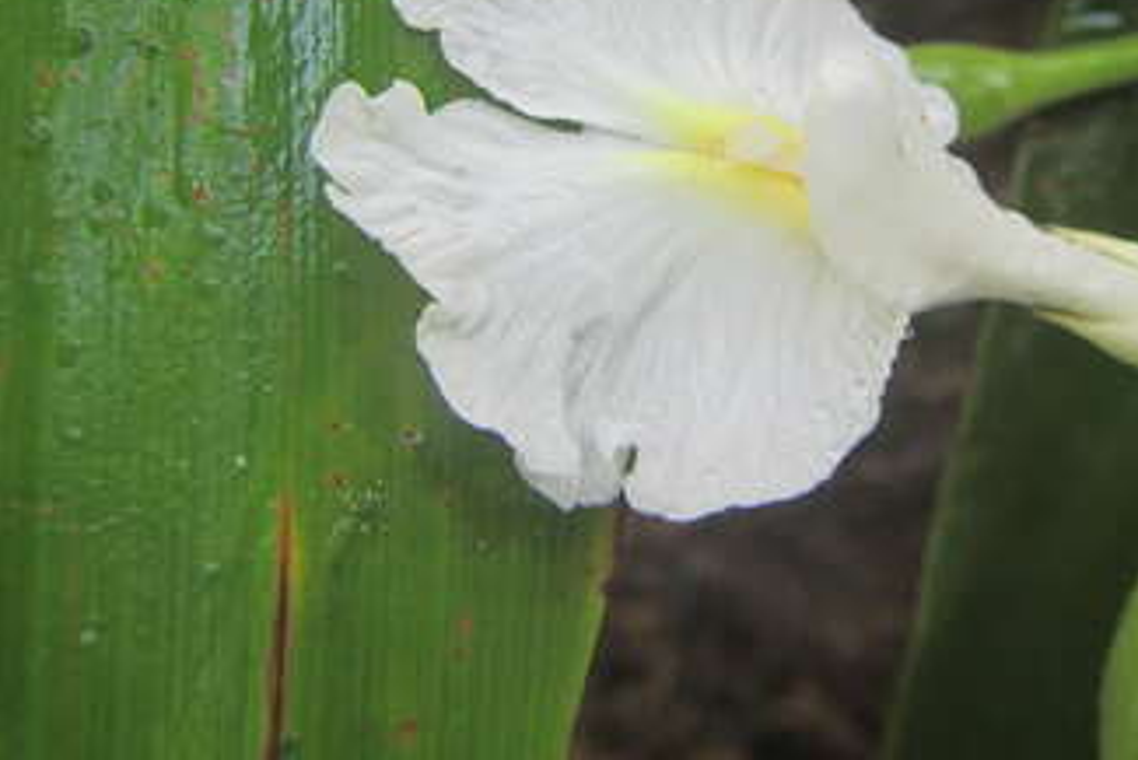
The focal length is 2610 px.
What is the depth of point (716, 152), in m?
0.15
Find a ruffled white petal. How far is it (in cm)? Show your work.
Pixel: (614, 302)
Opposite edges: (320, 134), (859, 436)
Size in the image = √((859 − 320)² + (436 − 134)²) = 618 px
Physical size ≈ 3.5 cm
Depth = focal length × physical size ÷ size in the image = 2610 × 3.5 ÷ 618 = 14.8 cm
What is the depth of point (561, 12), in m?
0.15
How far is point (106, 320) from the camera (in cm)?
15.0
